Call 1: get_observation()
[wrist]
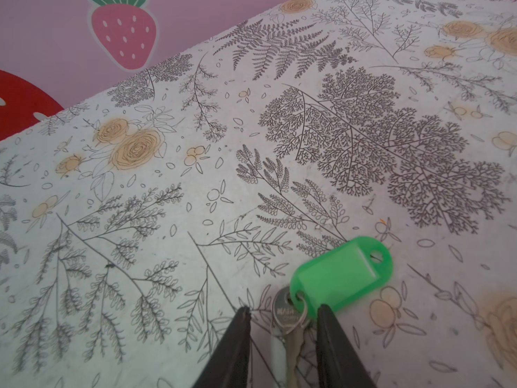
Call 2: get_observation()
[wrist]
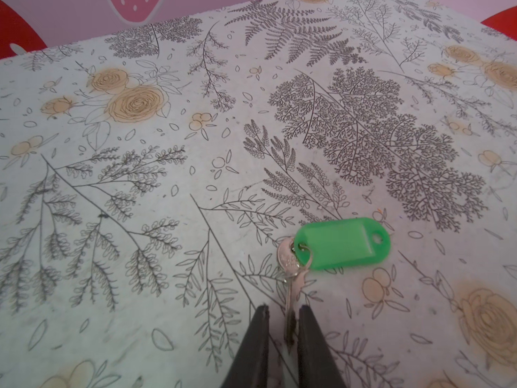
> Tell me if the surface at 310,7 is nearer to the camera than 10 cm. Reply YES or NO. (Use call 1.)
NO.
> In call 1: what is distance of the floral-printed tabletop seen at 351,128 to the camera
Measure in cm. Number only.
15.0
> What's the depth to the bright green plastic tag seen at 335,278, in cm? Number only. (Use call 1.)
10.3
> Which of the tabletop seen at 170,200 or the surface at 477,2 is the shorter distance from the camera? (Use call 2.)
tabletop seen at 170,200
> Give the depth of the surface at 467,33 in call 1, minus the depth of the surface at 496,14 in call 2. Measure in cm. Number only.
-6.0
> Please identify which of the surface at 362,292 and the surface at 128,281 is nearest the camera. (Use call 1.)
surface at 362,292
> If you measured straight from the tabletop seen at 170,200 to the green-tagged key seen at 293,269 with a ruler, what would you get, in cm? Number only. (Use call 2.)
7.6
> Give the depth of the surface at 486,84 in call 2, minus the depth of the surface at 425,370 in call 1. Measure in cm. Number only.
9.0
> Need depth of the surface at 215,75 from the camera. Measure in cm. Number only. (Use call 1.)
22.4
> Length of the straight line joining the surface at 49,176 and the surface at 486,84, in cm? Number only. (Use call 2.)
32.0
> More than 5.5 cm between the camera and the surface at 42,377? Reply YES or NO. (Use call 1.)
YES.
